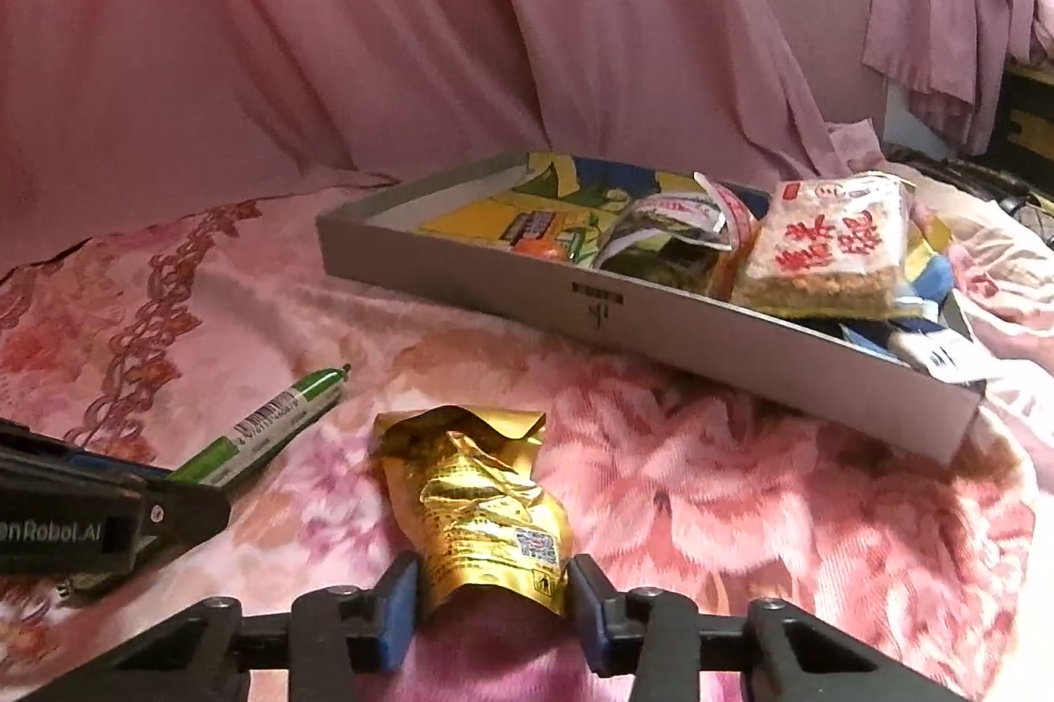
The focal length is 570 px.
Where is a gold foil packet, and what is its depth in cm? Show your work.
Position in the image: (470, 507)
Opposite edges: (401, 528), (550, 496)
Apparent span = √((550 - 401)² + (528 - 496)²) = 152 px
Physical span ≈ 4.2 cm
Depth = focal length × physical span / apparent span = 570 × 4.2 / 152 = 15.8 cm
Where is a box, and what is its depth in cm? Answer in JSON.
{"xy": [806, 370], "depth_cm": 19.9}
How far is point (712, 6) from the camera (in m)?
0.429
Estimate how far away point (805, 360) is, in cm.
19.7
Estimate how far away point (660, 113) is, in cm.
53.2
